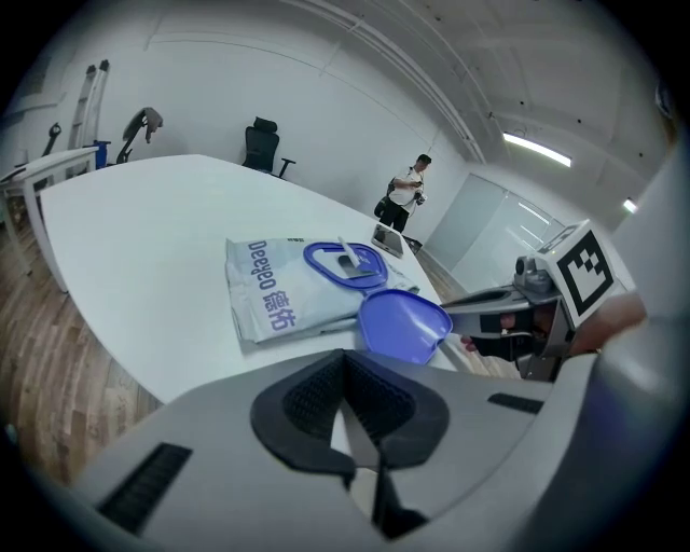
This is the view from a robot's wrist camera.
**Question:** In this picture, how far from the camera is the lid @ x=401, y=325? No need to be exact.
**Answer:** 140 millimeters

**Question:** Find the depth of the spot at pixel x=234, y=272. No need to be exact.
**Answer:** 115 millimeters

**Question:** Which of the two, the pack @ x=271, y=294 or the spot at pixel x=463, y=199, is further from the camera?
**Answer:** the spot at pixel x=463, y=199

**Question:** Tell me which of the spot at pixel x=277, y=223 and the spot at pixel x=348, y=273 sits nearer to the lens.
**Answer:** the spot at pixel x=348, y=273

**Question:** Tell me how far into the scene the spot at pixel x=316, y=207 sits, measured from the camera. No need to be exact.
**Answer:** 391 millimeters

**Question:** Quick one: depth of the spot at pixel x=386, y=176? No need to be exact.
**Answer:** 2755 millimeters

